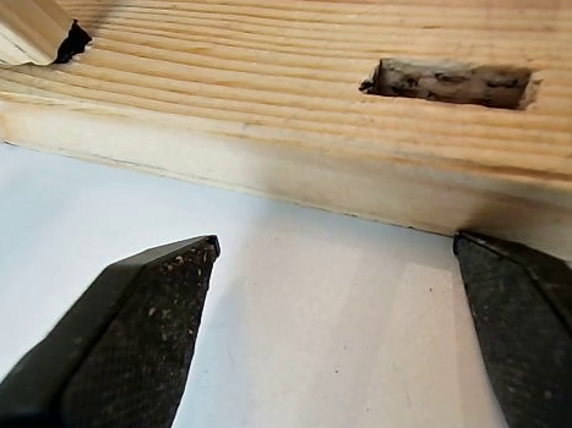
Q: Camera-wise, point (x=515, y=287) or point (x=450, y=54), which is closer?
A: Pretty sure it's point (x=515, y=287).
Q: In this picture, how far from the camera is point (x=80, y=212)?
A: Roughly 14.3 cm.
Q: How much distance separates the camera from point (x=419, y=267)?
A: It's roughly 9.9 cm from the lens.
